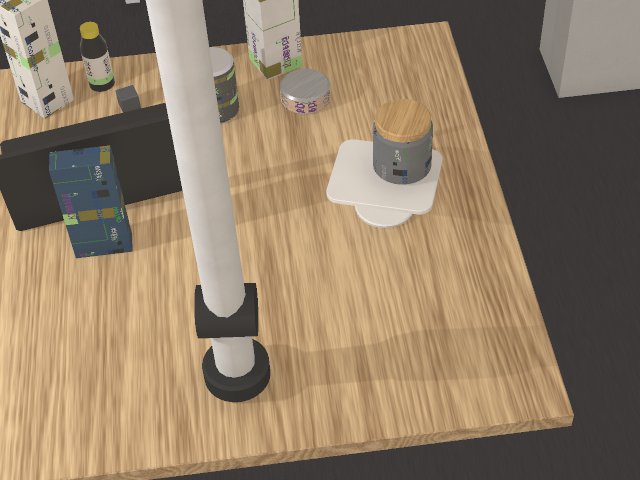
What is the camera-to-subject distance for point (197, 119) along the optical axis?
1166 mm

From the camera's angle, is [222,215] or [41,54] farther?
[41,54]

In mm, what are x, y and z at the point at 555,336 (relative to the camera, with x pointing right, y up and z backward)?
(518, -212, -2509)

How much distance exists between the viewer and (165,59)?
1.108m

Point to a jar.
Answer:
(402, 141)

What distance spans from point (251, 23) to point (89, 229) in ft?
1.602

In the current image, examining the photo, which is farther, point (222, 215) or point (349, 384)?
point (349, 384)

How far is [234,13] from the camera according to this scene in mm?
3326

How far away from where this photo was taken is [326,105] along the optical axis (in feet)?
6.312

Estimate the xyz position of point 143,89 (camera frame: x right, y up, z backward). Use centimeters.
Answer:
(-30.6, 26.1, -197.7)

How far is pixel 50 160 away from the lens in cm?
159.5

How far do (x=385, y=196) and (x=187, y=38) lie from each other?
25.65 inches

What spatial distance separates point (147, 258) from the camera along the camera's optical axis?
1718mm

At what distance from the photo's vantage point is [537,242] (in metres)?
2.693

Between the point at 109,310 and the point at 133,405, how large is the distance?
0.568ft

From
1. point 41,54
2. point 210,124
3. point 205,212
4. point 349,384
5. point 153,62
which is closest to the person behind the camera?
point 210,124

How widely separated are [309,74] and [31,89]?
1.526 ft

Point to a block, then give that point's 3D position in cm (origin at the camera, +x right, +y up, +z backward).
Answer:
(128,99), at (-32.2, 23.6, -191.8)

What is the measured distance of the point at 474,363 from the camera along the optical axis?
5.141ft
